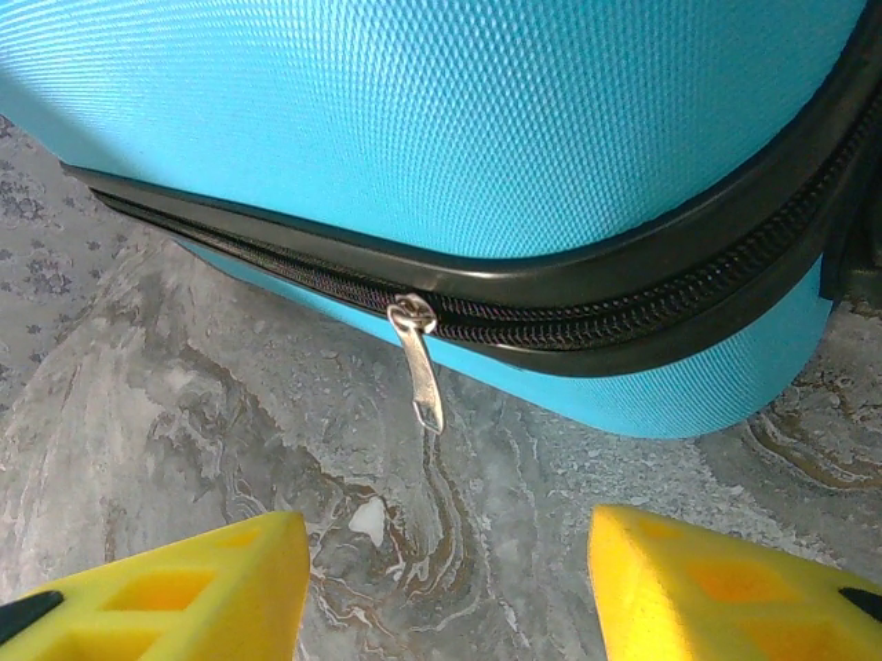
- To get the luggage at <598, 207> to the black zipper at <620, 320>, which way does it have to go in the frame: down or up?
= down
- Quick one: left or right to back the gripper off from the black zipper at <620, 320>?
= left
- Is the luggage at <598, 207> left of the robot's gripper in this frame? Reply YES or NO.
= NO.
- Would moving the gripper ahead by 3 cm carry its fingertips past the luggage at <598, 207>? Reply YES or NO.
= YES.
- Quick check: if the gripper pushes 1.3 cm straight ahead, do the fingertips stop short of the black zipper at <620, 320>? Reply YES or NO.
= YES.
